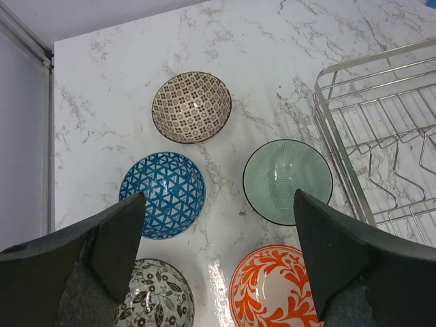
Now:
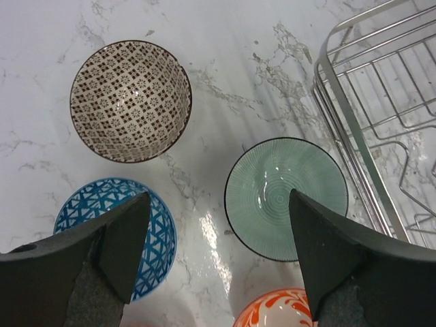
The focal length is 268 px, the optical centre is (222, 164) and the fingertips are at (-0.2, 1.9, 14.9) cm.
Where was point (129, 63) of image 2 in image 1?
[193, 86]
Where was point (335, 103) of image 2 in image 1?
[328, 125]
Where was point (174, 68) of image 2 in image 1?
[222, 91]
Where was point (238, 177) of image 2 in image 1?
[253, 166]
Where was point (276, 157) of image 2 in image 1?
[284, 158]
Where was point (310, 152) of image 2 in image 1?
[308, 154]
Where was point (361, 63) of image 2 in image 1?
[351, 104]
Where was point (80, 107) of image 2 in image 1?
[158, 107]
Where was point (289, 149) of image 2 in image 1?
[294, 151]
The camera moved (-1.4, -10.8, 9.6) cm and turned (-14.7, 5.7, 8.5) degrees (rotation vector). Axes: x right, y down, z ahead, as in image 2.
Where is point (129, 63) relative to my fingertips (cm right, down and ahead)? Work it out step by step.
Match in image 1: (193, 86)
Lens distortion: small
Corrected for the turn = (193, 86) rotated by (14.7, -5.7, -8.5) degrees = (142, 10)
Disparity in y = 10 − 63 = -53 px
Pixels from centre = 10 − 164 = -154 px
Depth = (focal length × move down − pixels from centre × move ahead) / disparity = (268 × (-10.8) − (-154) × 9.6) / (-53) = (-2894.4 − (-1478.4)) / (-53) = -1416 / (-53) = 26.7 cm
Right of the camera = (x − centre x) × depth / focal length = (129 − 222) × 26.7 / 268 = -9.3 cm
Down from the camera = (y − centre y) × depth / focal length = (63 − 164) × 26.7 / 268 = -10.1 cm
Offset = (right, down, depth) − fingertips = (-9.3, -10.1, 26.7) − (-0.2, 1.9, 14.9) = (-9.1, -12.0, 11.8) cm
Is that point where the fingertips would close? no
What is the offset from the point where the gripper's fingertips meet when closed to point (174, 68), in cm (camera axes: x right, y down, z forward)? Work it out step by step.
Match in image 1: (222, 91)
Lens distortion: small
Corrected for the turn = (222, 91) rotated by (14.7, -5.7, -8.5) degrees = (176, 12)
Disparity in y = 12 − 68 = -56 px
Pixels from centre = 12 − 164 = -152 px
Depth = (focal length × move down − pixels from centre × move ahead) / disparity = (268 × (-10.8) − (-152) × 9.6) / (-56) = (-2894.4 − (-1459.2)) / (-56) = -1435.2 / (-56) = 25.6 cm
Right of the camera = (x − centre x) × depth / focal length = (174 − 222) × 25.6 / 268 = -4.6 cm
Down from the camera = (y − centre y) × depth / focal length = (68 − 164) × 25.6 / 268 = -9.2 cm
Offset = (right, down, depth) − fingertips = (-4.6, -9.2, 25.6) − (-0.2, 1.9, 14.9) = (-4.4, -11.1, 10.7) cm
Is that point where the fingertips would close? no
